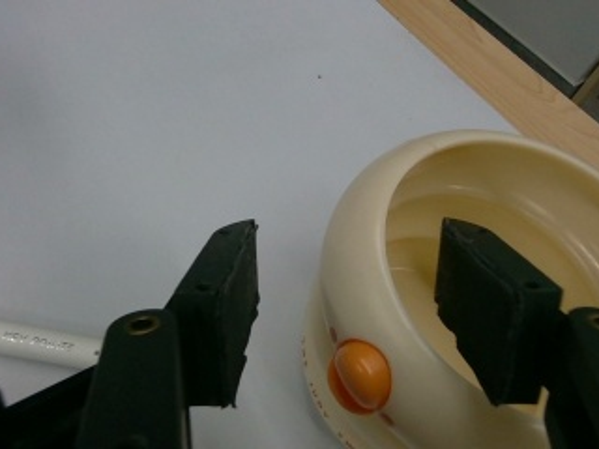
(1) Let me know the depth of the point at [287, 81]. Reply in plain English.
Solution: Somewhere near 10.8 inches.
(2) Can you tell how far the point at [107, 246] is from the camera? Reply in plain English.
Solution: 7.9 inches, roughly.
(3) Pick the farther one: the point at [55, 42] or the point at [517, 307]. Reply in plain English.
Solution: The point at [55, 42] sits farther back.
